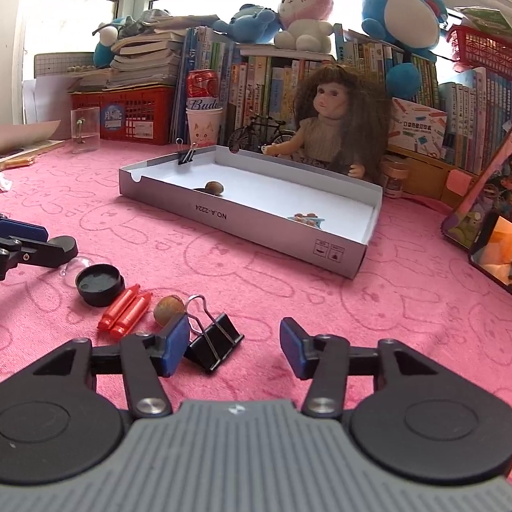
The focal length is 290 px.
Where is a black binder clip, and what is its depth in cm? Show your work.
Location: (214, 344)
Endpoints: (185, 357), (215, 318)
Size in pixels = √((215 - 185)² + (357 - 318)²) = 49 px
Actual size ≈ 2.9 cm
Distance = focal length × actual size / size in pixels = 290 × 2.9 / 49 = 17.2 cm
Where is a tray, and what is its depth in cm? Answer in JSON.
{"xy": [264, 189], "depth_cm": 42.5}
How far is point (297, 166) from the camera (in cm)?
45.8
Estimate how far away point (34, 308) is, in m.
0.174
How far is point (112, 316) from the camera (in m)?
0.168
